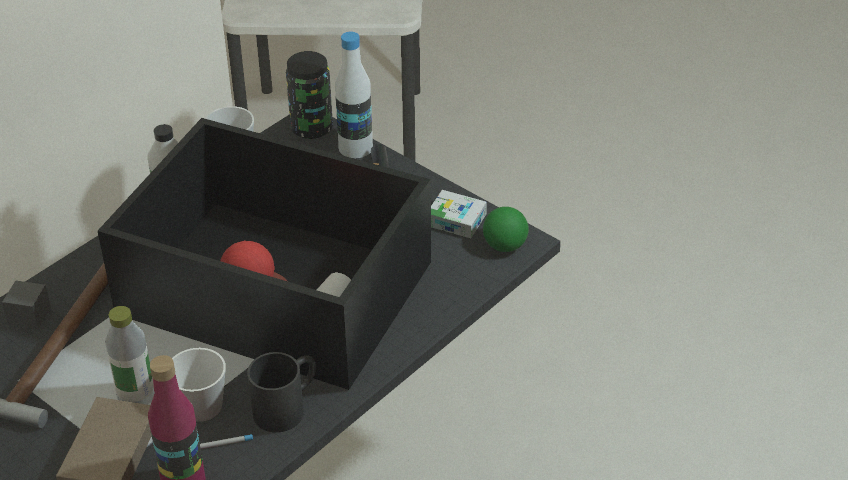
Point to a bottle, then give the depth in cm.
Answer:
(353,101), 242.6 cm

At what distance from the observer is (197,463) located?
6.328 ft

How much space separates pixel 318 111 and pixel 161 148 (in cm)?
32.3

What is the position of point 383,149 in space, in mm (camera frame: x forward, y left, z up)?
(2480, 70, 156)

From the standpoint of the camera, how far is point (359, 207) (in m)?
2.270

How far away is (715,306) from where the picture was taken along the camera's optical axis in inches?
122.01

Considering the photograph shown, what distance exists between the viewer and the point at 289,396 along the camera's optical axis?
2000mm

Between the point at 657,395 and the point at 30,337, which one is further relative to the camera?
the point at 657,395

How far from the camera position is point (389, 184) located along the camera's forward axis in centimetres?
221.1

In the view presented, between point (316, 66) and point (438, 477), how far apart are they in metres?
0.831

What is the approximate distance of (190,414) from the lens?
187.4cm

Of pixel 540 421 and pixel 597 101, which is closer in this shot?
pixel 540 421

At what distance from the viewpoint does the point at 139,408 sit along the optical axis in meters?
2.028

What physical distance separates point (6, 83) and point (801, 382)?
165.1 centimetres

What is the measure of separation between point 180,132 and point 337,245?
574 mm

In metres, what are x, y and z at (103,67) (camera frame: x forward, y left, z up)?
(2.521, 0.560, 0.302)

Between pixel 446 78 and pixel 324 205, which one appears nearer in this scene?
pixel 324 205

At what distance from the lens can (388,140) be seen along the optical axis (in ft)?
11.641
